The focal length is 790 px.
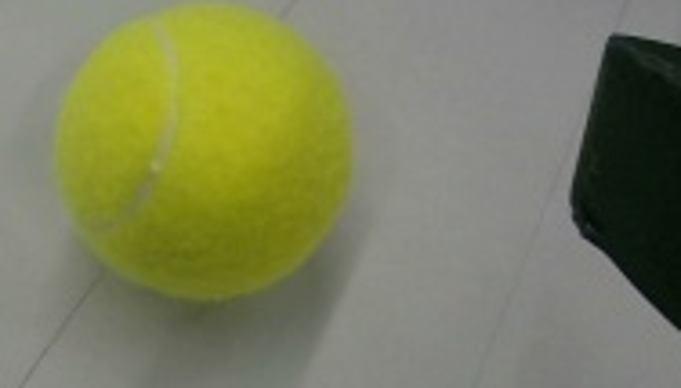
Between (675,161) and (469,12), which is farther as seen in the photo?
(469,12)

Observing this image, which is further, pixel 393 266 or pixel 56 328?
pixel 393 266

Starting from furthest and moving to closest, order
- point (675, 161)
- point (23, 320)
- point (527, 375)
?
point (527, 375)
point (23, 320)
point (675, 161)

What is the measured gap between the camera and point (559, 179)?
0.238 meters

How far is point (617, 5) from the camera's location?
27.6 centimetres

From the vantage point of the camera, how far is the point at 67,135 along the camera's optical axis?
0.160 metres

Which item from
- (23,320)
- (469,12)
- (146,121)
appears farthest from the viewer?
(469,12)

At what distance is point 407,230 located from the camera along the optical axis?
21.8cm

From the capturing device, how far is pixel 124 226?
0.154 m

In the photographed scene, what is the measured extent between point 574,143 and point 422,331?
0.079 m

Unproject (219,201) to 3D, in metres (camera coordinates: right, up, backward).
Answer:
(-0.024, -0.001, -0.150)

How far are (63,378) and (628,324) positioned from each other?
0.470ft

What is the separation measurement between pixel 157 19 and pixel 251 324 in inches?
3.09

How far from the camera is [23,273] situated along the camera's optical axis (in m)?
0.187

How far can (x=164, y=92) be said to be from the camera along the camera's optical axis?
0.149m

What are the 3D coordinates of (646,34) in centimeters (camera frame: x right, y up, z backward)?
(9.7, 5.2, -27.2)

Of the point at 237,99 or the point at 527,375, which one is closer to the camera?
the point at 237,99

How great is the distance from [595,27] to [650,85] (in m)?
0.188

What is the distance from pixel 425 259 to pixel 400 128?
40 mm

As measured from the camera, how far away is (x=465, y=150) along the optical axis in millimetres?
235

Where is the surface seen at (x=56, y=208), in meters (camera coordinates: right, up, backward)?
(-0.074, -0.004, -0.197)

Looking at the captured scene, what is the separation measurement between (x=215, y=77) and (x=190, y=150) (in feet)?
0.051

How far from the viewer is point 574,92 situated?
0.254 meters
